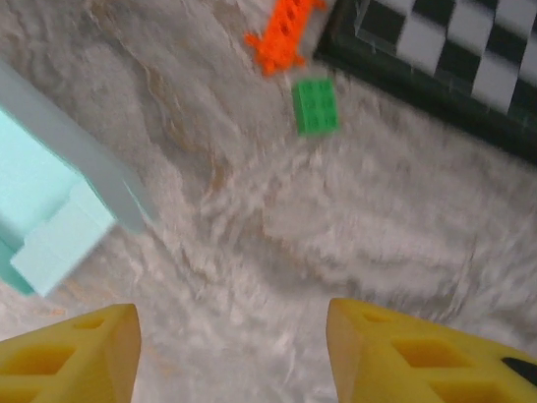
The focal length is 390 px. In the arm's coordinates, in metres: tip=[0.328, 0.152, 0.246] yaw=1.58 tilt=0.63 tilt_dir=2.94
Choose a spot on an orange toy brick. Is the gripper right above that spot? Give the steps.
Orange toy brick: pixel (277, 46)
Where the gripper would land: (190, 264)
Gap right in the image ≈ 0.076 m
Gap up in the image ≈ 0.187 m
Image right, in the arm's axes = (cos(yaw), sin(yaw)) = (cos(1.58), sin(1.58)) = (-0.009, 1.000)
Image up, in the arm's axes = (-sin(yaw), cos(yaw)) = (-1.000, -0.009)
Move = gap right × image right + gap up × image up = 0.076 × (-0.009, 1.000) + 0.187 × (-1.000, -0.009) = (-0.188, 0.074) m
Target = tip + move = (0.328, 0.152) + (-0.188, 0.074) = (0.140, 0.226) m
Distance to move = √((-0.188)² + 0.074²) = 0.202 m
Lined up (within 0.02 m)? 0.202 ≥ 0.02, so no
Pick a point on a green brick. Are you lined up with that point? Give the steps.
Green brick: pixel (314, 95)
Where the gripper would land: (190, 264)
Gap right in the image ≈ 0.107 m
Gap up in the image ≈ 0.144 m
Image right, in the arm's axes = (cos(yaw), sin(yaw)) = (cos(1.58), sin(1.58)) = (-0.009, 1.000)
Image up, in the arm's axes = (-sin(yaw), cos(yaw)) = (-1.000, -0.009)
Move = gap right × image right + gap up × image up = 0.107 × (-0.009, 1.000) + 0.144 × (-1.000, -0.009) = (-0.145, 0.106) m
Target = tip + move = (0.328, 0.152) + (-0.145, 0.106) = (0.183, 0.258) m
Distance to move = √((-0.145)² + 0.106²) = 0.180 m
Lined up (within 0.02 m)? 0.180 ≥ 0.02, so no
